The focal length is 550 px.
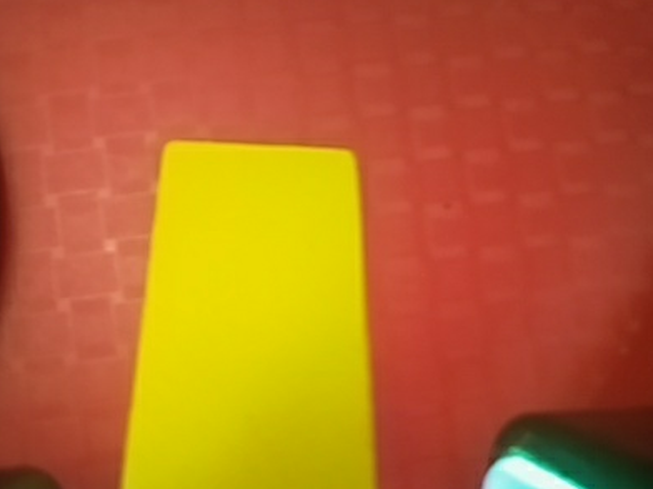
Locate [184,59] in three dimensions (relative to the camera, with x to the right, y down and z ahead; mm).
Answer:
(-23, -30, 90)

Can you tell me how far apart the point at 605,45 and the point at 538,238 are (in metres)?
0.04

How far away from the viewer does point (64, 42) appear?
0.289 feet

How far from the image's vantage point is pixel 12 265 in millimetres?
81

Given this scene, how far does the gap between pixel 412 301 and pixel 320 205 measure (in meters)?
0.02

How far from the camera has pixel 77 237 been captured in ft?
0.27

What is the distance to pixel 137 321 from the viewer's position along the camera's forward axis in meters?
0.08

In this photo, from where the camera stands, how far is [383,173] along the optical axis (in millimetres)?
92

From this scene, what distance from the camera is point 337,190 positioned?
0.281ft

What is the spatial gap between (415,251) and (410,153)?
16mm

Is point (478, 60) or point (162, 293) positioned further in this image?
point (478, 60)

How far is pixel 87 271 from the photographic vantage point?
0.271 ft

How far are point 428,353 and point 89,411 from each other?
54mm

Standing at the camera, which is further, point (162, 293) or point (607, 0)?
point (607, 0)

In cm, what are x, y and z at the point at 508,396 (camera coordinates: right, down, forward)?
(3.0, 2.5, 8.9)

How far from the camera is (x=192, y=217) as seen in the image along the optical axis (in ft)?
0.26

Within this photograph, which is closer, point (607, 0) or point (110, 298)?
point (110, 298)

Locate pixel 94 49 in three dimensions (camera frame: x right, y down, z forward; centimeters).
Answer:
(-3.7, -3.2, 8.8)

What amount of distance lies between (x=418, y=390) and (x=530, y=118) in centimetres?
5.0

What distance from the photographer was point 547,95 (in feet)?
0.32

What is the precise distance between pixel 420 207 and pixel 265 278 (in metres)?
0.03
